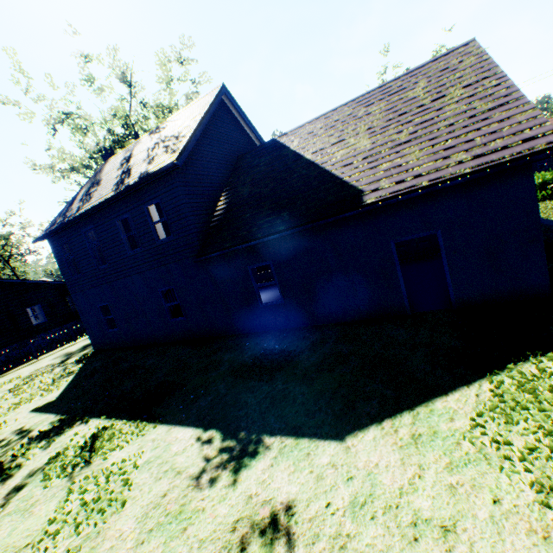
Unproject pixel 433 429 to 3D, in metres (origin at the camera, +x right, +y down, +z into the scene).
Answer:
(2.32, 2.26, 4.09)

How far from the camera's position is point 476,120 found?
24.1 ft

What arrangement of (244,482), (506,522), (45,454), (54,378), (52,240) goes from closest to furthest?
(506,522), (244,482), (45,454), (54,378), (52,240)

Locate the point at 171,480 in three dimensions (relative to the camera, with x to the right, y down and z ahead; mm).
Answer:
(-1761, 3427, 4637)

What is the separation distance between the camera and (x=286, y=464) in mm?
4262

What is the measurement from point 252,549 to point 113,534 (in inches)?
88.7

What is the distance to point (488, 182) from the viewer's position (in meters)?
6.61

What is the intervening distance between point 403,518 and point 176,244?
35.2 feet

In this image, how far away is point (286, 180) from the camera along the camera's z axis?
10625 millimetres

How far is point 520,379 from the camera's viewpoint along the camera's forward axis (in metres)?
4.45

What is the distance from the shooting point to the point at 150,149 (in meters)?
13.4

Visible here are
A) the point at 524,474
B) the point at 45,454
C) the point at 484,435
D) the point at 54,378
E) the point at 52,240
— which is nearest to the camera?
the point at 524,474

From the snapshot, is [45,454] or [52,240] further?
[52,240]

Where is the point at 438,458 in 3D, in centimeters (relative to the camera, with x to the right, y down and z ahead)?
(213, 239, 363)

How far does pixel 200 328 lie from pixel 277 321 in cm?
384

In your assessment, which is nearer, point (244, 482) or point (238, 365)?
point (244, 482)

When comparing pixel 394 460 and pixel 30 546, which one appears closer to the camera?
pixel 394 460

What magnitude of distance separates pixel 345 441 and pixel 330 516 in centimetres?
115

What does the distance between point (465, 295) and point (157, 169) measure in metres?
11.0

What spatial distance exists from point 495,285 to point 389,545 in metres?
6.65

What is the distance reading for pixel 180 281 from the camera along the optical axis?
11812 mm

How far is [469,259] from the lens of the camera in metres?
7.19

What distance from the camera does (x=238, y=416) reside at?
5.83 metres
